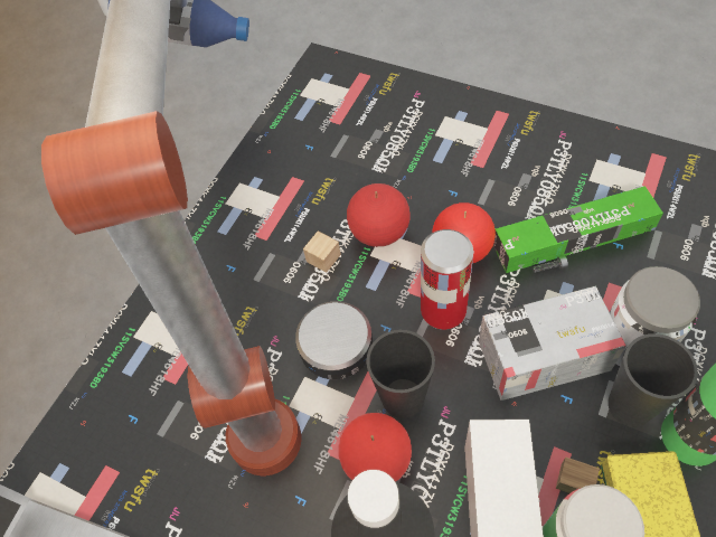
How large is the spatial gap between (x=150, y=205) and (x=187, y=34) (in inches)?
23.01

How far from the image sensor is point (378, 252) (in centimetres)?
84.8

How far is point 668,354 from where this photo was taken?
65.9 centimetres

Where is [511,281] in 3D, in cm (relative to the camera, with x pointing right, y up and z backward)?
(18.3, -1.5, -81.2)

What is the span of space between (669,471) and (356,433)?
30.3cm

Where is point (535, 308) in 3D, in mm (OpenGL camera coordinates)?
(187, -42, -717)

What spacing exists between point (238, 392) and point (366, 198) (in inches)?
12.59

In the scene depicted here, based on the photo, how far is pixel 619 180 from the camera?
2.873 ft

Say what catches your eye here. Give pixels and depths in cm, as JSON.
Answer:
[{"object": "block", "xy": [575, 476], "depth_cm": 66.6}, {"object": "jar", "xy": [656, 305], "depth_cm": 66.1}, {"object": "can", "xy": [333, 340], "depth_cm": 75.1}, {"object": "cup", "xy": [655, 374], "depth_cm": 69.2}]

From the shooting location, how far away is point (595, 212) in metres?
0.811

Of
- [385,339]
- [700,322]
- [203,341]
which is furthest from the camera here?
[700,322]

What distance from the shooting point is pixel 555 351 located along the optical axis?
69.0cm

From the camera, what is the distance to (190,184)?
68.83 inches

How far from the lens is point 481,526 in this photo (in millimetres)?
590

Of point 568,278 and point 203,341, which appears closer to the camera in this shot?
point 203,341

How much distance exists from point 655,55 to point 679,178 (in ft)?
3.807

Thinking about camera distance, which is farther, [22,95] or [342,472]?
[22,95]

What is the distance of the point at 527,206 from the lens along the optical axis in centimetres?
86.6
